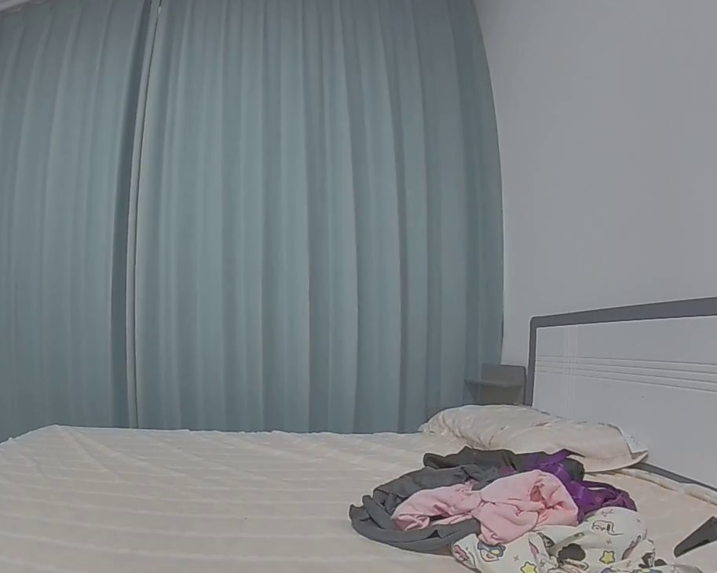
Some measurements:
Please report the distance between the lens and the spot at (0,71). approx. 1.78 m
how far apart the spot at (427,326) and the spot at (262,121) approx. 1.24 m
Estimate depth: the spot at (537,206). approx. 1.73 m
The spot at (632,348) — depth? approx. 1.10 m
